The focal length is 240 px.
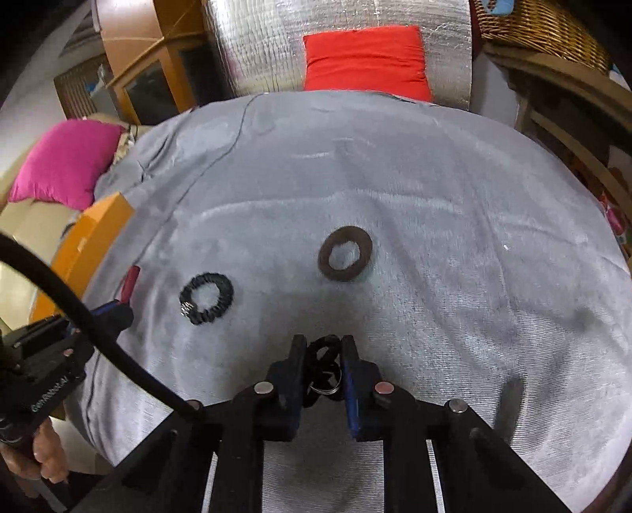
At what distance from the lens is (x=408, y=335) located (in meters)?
0.151

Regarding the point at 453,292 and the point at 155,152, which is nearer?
the point at 453,292

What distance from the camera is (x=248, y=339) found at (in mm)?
171

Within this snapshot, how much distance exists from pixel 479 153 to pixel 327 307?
13.10 inches

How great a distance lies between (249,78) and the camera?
0.740m

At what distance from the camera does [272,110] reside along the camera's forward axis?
19.32 inches

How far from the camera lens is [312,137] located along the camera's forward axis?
1.251 ft

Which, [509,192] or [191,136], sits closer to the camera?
[509,192]

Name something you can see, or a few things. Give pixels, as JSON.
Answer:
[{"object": "metal ring", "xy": [324, 369]}, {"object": "pink cushion", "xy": [67, 162]}, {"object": "brown flat ring", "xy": [346, 259]}]

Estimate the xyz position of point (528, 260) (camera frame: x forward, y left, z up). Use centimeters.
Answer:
(17.1, -20.2, 1.7)

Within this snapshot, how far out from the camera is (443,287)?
16.9 cm

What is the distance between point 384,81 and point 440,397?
2.524ft

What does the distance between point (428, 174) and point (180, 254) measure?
0.314 m

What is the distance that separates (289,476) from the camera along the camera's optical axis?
112 mm

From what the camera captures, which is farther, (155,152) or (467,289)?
(155,152)

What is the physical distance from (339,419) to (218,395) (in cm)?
8.7

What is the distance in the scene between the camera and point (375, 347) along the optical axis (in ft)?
0.498

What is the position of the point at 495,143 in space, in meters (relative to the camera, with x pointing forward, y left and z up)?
(0.291, -0.303, 0.233)
